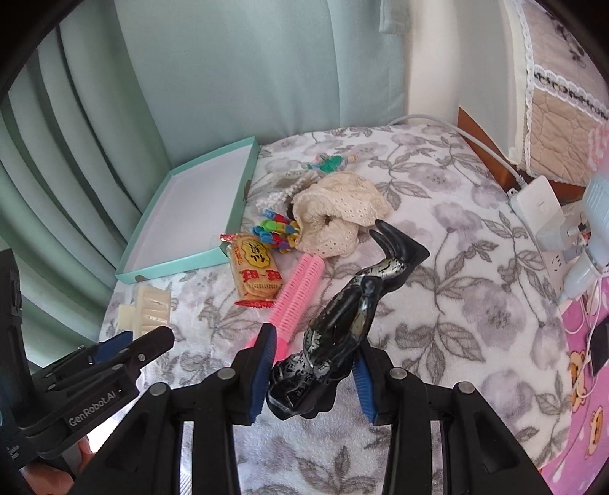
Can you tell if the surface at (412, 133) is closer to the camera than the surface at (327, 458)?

No.

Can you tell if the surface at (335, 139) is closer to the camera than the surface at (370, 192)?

No.

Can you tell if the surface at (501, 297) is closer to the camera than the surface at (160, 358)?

Yes.

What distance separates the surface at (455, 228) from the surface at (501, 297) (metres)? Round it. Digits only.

0.09

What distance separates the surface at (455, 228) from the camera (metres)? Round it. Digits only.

0.22

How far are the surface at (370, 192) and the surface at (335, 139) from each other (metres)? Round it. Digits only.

0.23

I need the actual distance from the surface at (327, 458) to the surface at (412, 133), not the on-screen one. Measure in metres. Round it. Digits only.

0.48

